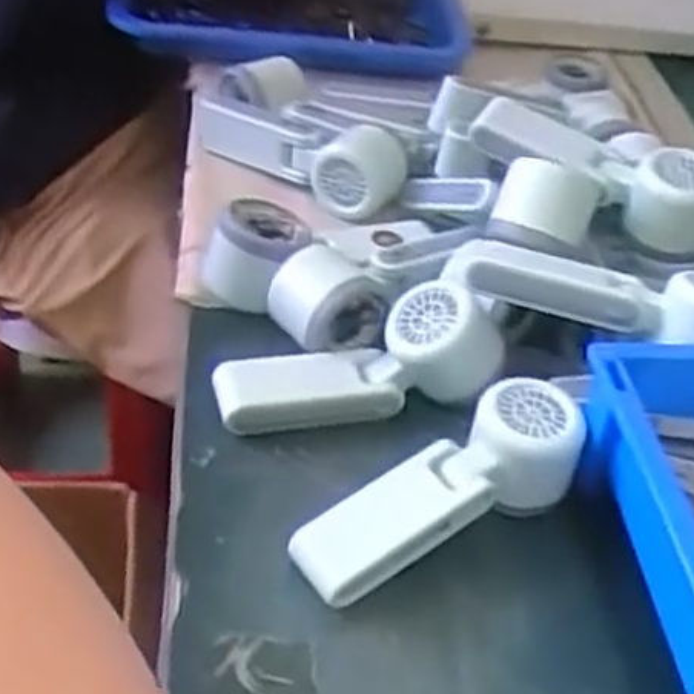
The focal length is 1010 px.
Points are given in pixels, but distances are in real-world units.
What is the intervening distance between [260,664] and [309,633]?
2.7cm

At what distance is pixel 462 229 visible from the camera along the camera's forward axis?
0.662 metres

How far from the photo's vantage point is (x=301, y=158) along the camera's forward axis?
72.4 cm

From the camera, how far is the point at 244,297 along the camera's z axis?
0.622 meters

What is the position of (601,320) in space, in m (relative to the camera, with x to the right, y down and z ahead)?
(0.142, -0.015, 0.554)

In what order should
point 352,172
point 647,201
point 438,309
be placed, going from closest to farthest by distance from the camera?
1. point 438,309
2. point 647,201
3. point 352,172

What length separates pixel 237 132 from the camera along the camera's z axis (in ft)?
2.454

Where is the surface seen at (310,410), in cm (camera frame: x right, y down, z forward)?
(-2.0, 3.6, 56.5)

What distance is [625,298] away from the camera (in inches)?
21.68

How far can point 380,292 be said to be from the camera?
0.611 meters

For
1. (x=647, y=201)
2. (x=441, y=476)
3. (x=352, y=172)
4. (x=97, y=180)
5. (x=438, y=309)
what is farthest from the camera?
(x=97, y=180)

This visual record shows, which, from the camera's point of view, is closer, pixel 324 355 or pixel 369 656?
pixel 369 656

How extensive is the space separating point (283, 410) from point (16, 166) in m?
0.520

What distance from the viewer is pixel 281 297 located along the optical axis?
2.018ft

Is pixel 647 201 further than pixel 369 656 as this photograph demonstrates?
Yes

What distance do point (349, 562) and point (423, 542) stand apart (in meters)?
0.039

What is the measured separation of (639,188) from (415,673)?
1.125 ft

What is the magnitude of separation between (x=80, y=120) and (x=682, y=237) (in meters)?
0.571

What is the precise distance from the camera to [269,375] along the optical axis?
1.882 ft

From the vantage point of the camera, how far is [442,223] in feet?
2.251

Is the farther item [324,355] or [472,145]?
[472,145]

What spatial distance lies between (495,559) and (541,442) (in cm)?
6.3

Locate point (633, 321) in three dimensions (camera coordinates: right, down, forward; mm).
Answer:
(160, -14, 556)
